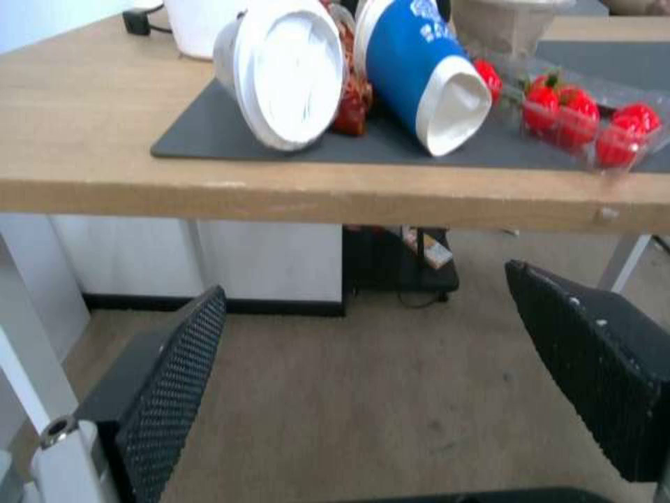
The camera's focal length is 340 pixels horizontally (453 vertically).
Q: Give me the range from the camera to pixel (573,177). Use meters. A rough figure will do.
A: 0.25 meters
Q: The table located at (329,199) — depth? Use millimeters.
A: 234 millimeters
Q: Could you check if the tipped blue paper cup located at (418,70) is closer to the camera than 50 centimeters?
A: yes
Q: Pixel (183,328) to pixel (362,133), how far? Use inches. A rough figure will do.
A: 9 inches
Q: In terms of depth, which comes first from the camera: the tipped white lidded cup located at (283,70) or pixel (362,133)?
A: the tipped white lidded cup located at (283,70)
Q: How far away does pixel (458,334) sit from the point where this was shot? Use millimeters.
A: 1135 millimeters
